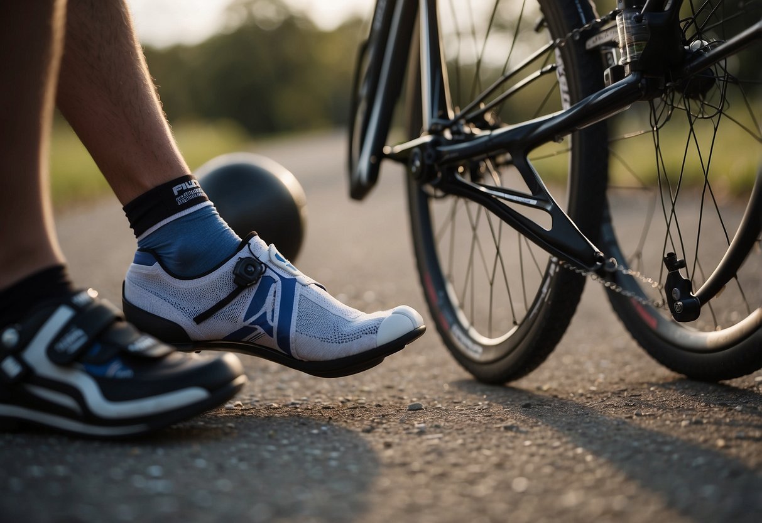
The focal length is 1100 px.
The white cycling shoe seen at (263, 313) or the black round object on ground: which one is nearer the camera?
Answer: The white cycling shoe.
how long is the black round object on ground
In cm, please.
Answer: About 17.5 cm.
I'm about to grab the cycling sock seen at (181, 227). How wide is it? In cm, please.
Answer: About 7.7 cm.
How long is the white cycling shoe seen at (263, 313)? In cm, please.
Answer: About 28.7 cm.
From this photo, how wide is the white cycling shoe seen at (263, 313)? In cm, please.
Answer: About 10.4 cm.
